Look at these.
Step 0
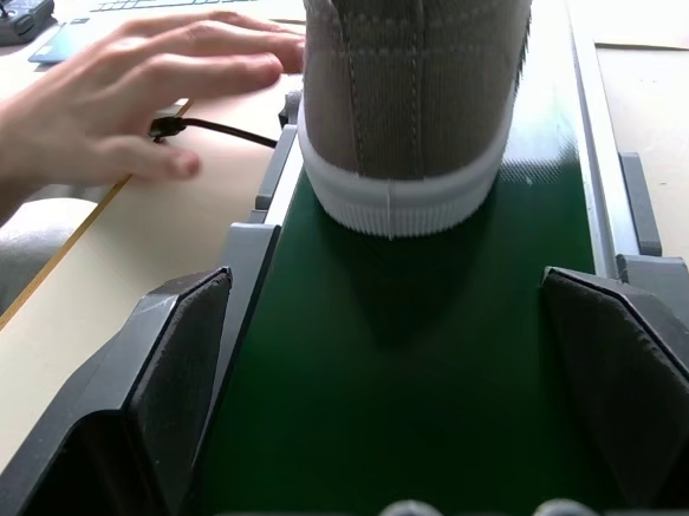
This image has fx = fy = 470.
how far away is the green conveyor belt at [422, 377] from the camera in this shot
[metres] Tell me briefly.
Maybe 0.095 m.
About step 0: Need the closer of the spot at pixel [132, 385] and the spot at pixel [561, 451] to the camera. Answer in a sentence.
The spot at pixel [132, 385] is closer to the camera.
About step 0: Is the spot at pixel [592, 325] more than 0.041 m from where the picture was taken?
Yes
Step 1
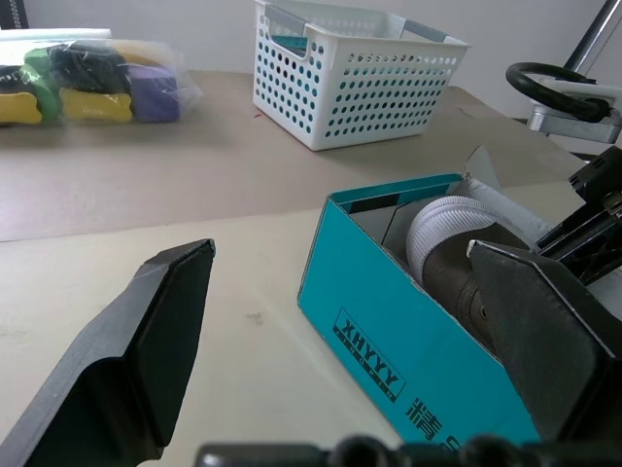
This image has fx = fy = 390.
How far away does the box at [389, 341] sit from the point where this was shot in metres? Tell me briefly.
Around 0.185 m.
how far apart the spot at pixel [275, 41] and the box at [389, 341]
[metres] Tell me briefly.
Approximately 0.361 m.
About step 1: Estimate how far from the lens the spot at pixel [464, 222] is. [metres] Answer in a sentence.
The depth is 0.214 m.
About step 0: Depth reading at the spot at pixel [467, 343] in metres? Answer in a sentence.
The depth is 0.098 m.
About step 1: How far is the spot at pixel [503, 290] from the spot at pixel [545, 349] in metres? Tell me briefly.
About 0.018 m apart.
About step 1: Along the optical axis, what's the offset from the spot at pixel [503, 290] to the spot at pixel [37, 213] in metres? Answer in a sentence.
The gap is 0.178 m.
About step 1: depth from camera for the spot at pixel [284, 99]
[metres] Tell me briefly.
0.436 m.
